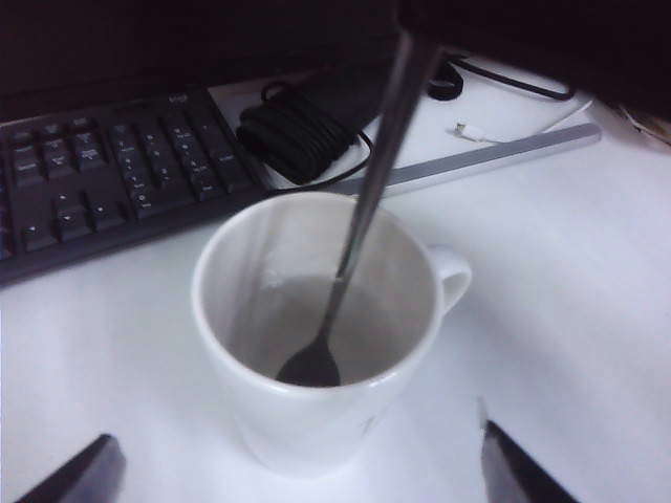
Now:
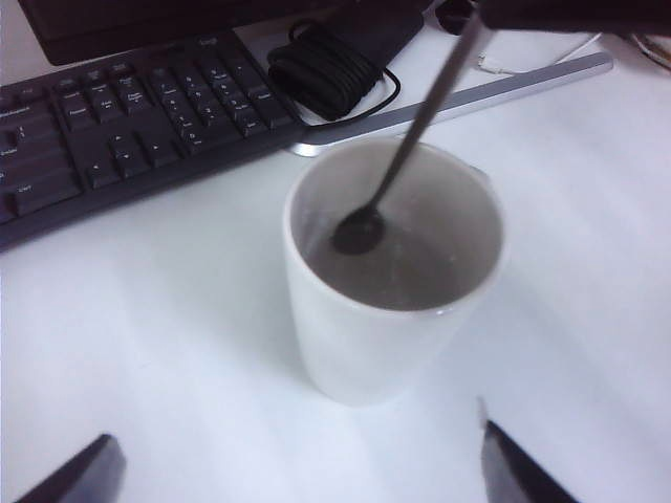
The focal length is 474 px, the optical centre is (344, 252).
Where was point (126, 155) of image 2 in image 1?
[67, 217]
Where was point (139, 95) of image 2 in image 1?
[95, 152]
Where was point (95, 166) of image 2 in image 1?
[32, 227]
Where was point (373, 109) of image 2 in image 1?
[345, 174]
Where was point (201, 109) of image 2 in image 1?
[157, 169]
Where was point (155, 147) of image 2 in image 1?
[100, 209]
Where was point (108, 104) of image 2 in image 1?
[60, 160]
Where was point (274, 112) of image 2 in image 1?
[233, 175]
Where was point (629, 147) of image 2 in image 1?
[615, 225]
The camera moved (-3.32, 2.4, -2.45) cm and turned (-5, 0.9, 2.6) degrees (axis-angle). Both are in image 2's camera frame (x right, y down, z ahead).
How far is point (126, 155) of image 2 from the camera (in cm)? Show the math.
Match in image 1: (67, 217)
Lens distortion: small
Without the rotation = (67, 217) rotated by (5, -0.9, -2.6) degrees = (52, 188)
Disparity in x = 52 − 126 = -74 px
Pixels from centre = 52 − 344 = -292 px
Depth = (focal length × move right − pixels from centre × move ahead) ÷ disparity = (474 × (-3.32) − (-292) × (-2.45)) ÷ (-74) = (-1573.68 − 715.4) ÷ (-74) = -2289.08 ÷ (-74) = 30.9 cm
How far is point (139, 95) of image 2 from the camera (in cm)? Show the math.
Match in image 1: (95, 152)
Lens distortion: small
Without the rotation = (95, 152) rotated by (5, -0.9, -2.6) degrees = (74, 119)
Disparity in x = 74 − 139 = -65 px
Pixels from centre = 74 − 344 = -270 px
Depth = (focal length × move right − pixels from centre × move ahead) ÷ disparity = (474 × (-3.32) − (-270) × (-2.45)) ÷ (-65) = (-1573.68 − 661.5) ÷ (-65) = -2235.18 ÷ (-65) = 34.4 cm
